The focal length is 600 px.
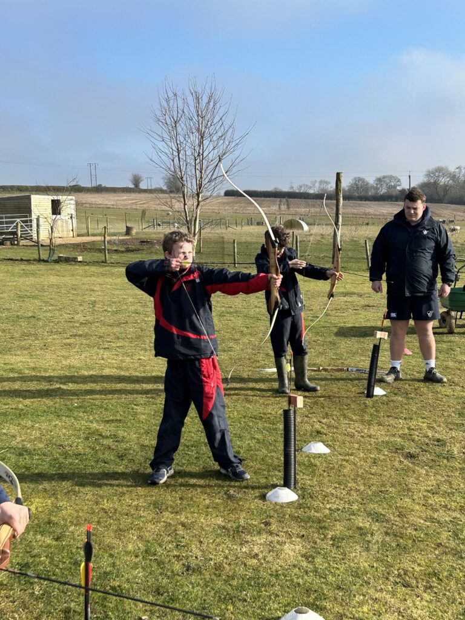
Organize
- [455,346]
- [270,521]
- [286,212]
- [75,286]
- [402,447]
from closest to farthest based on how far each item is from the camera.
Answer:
[270,521] < [402,447] < [455,346] < [75,286] < [286,212]

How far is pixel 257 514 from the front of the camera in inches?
165

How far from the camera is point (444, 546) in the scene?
3738 mm

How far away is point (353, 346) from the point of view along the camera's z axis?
995 cm

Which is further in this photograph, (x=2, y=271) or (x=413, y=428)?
(x=2, y=271)

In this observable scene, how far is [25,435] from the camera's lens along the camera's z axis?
19.0 feet

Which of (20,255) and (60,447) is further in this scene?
(20,255)

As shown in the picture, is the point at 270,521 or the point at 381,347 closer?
the point at 270,521

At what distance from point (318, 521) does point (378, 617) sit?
1.06m

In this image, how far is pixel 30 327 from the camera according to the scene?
11.6m

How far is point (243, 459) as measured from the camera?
5125 millimetres

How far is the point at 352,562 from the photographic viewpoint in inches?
140

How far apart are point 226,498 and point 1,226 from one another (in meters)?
37.7

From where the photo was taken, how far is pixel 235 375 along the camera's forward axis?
8.12 m

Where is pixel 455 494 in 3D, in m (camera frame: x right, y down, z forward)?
(1.65, 1.37, 4.48)

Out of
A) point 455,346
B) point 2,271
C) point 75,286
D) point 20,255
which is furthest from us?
point 20,255

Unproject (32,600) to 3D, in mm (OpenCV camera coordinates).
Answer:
(-1062, 1541, 3207)

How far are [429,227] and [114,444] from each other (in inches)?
175

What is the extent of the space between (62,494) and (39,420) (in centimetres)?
189

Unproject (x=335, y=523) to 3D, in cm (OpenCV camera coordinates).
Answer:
(69, 143, 404)

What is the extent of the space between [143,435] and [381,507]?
2452mm

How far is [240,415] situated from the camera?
251 inches

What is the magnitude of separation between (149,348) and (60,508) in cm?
561
